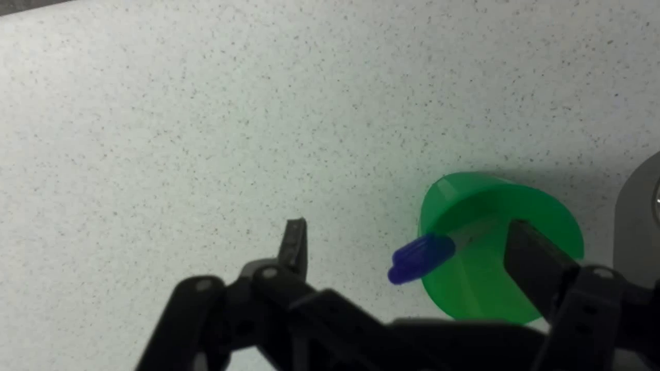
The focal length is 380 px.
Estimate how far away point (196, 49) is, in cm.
24.8
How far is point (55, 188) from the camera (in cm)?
28.4
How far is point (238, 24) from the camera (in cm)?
24.2
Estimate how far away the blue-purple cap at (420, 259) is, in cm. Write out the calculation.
True size ≈ 1.5 cm
Edge pixels: (410, 242), (428, 272)
Size in the image = sqrt((428 - 410)^2 + (272 - 242)^2) = 35 px
Depth = focal length * true size / size in the image = 380 * 1.5 / 35 = 16.3 cm
